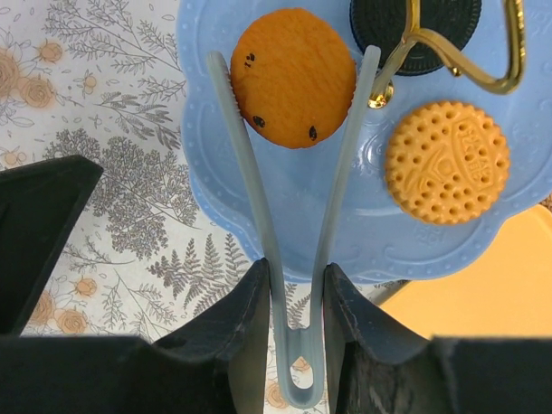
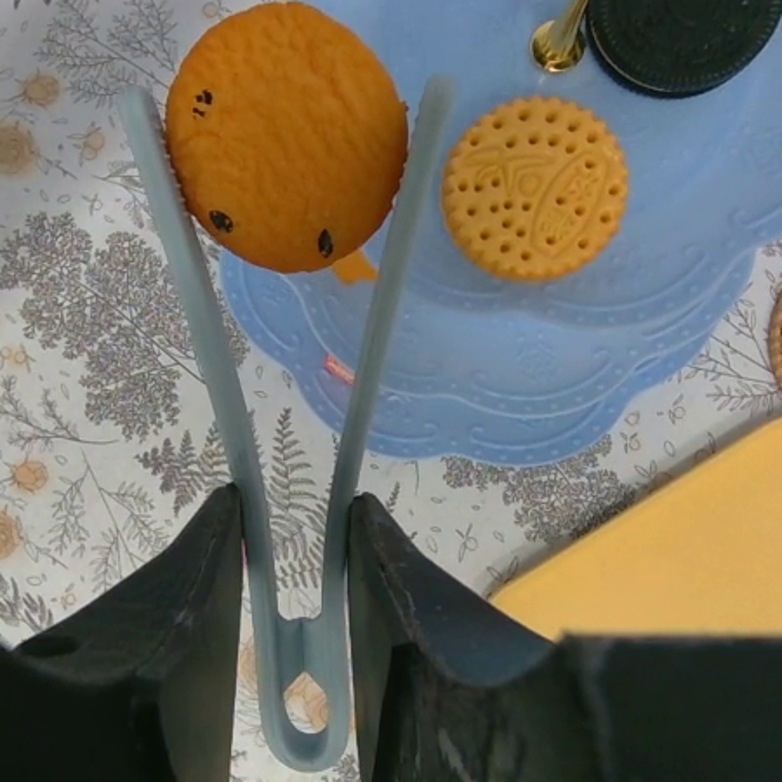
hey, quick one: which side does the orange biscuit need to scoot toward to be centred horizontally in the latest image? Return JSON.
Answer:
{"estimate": "left"}
